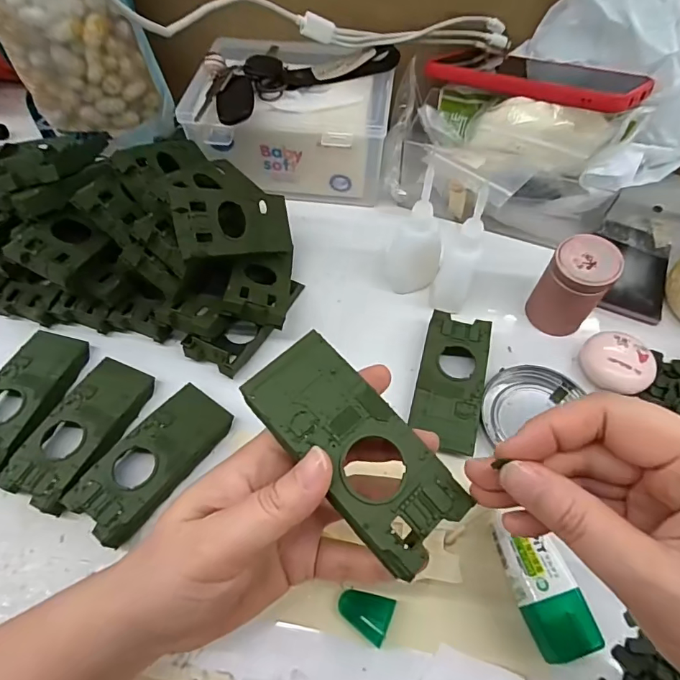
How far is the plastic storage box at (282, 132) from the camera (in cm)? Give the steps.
Endpoints: (176, 114), (389, 114)
Actual span ≈ 20.5 cm
Apparent span = 389 - 176 = 213 px
Focal length ≈ 450 px
Distance from the camera = focal length · actual span / apparent span = 450 · 20.5 / 213 = 43.3 cm
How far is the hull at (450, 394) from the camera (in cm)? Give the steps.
Endpoints: (477, 319), (450, 454)
Actual span ≈ 9.8 cm
Apparent span = √((477 - 450)² + (454 - 319)²) = 138 px
Distance from the camera = focal length · actual span / apparent span = 450 · 9.8 / 138 = 32.0 cm
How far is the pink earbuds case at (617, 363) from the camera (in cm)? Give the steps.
Endpoints: (578, 363), (656, 363)
Actual span ≈ 5.7 cm
Apparent span = 656 - 578 = 78 px
Distance from the camera = focal length · actual span / apparent span = 450 · 5.7 / 78 = 32.9 cm
